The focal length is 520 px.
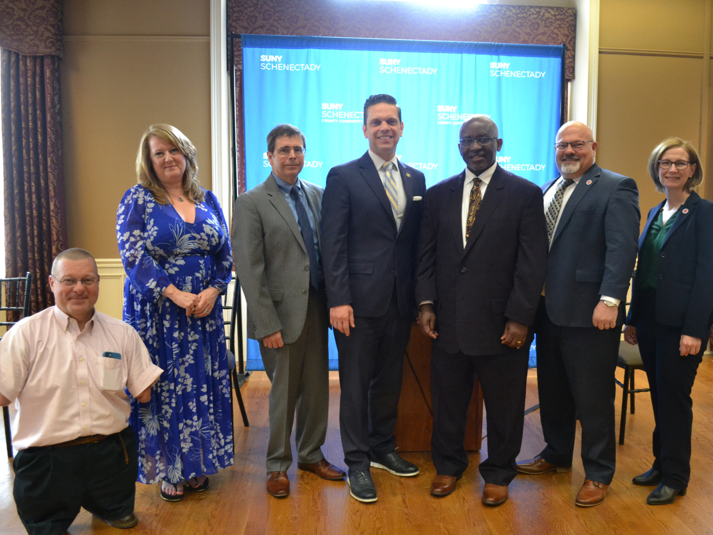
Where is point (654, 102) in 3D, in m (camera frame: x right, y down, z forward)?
(2.69, -1.49, 4.69)

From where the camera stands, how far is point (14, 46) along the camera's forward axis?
405 centimetres

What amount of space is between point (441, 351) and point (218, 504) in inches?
46.3

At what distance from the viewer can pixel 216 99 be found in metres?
4.29

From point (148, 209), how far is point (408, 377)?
1.56 meters

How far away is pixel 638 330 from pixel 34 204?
14.1 ft

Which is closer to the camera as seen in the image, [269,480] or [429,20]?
[269,480]

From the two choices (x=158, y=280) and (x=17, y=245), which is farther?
(x=17, y=245)

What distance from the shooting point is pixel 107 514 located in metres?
2.07

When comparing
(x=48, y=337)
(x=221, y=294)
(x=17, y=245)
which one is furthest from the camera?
(x=17, y=245)

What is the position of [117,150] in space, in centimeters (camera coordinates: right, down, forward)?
(-199, -97, 433)

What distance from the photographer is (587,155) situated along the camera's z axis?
2.24m

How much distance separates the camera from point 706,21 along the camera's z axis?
468 centimetres

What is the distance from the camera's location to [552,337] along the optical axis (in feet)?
7.72

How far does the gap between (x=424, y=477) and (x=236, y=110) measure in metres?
3.26

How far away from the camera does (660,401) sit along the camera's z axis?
229 centimetres

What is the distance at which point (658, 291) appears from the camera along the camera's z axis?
2220 mm

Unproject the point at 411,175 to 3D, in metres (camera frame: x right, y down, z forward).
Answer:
(0.26, -0.43, 2.43)

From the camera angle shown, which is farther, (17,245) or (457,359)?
(17,245)

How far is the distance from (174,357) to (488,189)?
1.51m

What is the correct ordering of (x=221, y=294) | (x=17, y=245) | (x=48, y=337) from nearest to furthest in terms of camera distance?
(x=48, y=337) → (x=221, y=294) → (x=17, y=245)

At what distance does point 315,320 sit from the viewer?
95.5 inches

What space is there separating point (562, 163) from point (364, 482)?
1668mm
